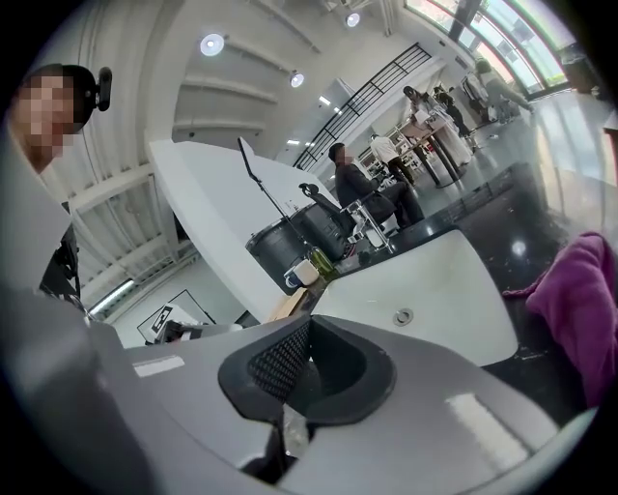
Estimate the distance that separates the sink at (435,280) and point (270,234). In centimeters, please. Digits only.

134.6

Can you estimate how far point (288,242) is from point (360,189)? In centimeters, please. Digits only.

86.5

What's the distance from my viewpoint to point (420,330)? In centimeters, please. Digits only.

27.5

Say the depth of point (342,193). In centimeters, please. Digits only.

130.4

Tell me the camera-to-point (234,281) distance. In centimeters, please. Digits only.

90.5

